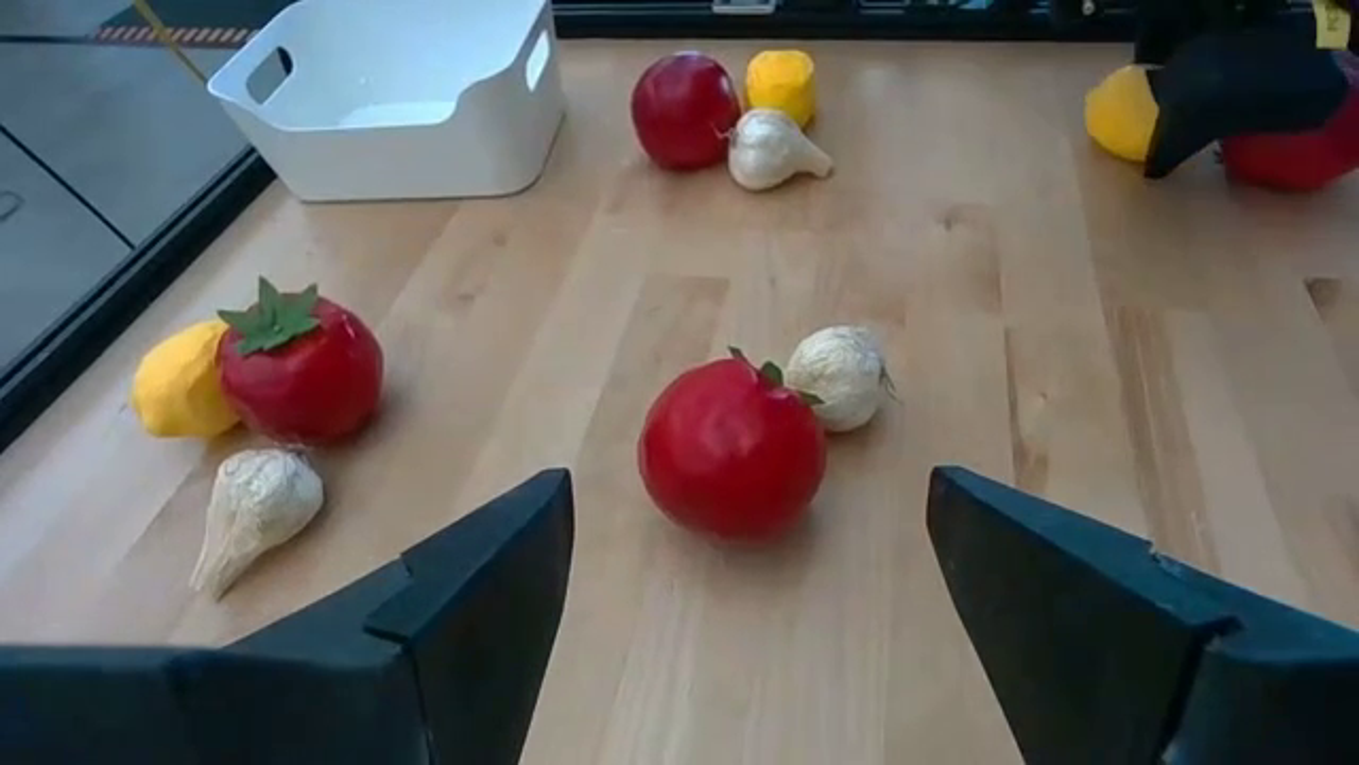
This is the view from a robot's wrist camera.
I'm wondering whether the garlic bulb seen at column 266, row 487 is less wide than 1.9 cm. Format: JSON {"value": false}
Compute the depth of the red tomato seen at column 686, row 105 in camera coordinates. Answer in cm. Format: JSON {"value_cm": 41.7}
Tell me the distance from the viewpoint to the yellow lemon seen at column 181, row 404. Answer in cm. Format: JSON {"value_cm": 31.3}
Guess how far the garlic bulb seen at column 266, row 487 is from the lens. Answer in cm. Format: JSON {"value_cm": 27.8}
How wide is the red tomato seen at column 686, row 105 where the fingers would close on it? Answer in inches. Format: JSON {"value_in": 2.7}
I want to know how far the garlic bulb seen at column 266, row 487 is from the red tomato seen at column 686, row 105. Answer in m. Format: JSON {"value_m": 0.306}
